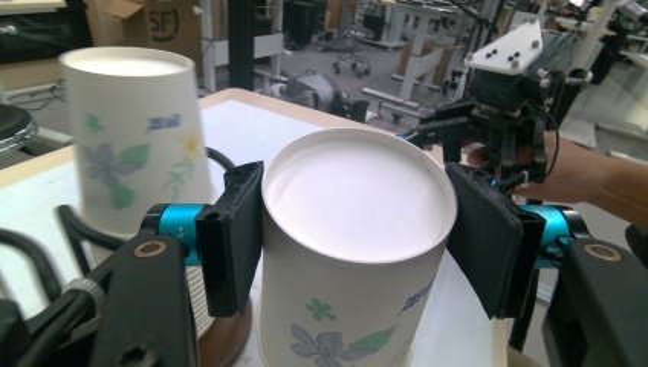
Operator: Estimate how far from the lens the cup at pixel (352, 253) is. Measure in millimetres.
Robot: around 79 millimetres
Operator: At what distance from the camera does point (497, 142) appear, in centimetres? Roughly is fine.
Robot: around 29 centimetres
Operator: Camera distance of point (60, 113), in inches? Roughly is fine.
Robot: around 72 inches
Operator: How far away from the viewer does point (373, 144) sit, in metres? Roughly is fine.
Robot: around 0.11 metres
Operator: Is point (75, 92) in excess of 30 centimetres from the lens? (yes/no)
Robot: no
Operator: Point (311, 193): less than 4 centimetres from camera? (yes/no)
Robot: no
